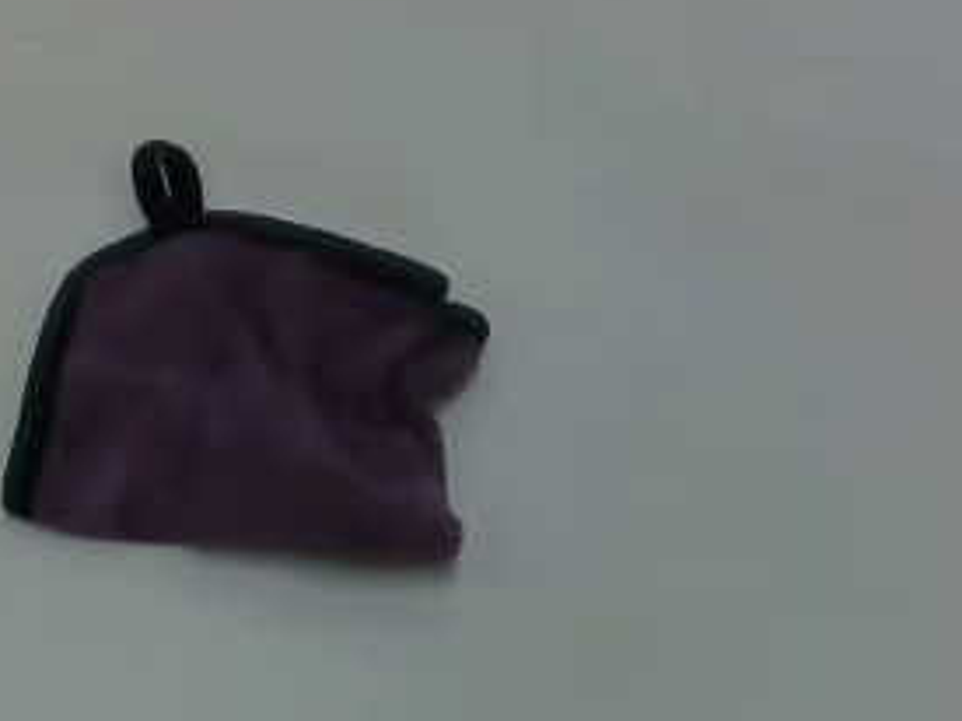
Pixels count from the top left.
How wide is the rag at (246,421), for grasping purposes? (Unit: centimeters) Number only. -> 11.8
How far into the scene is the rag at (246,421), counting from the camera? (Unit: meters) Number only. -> 0.568
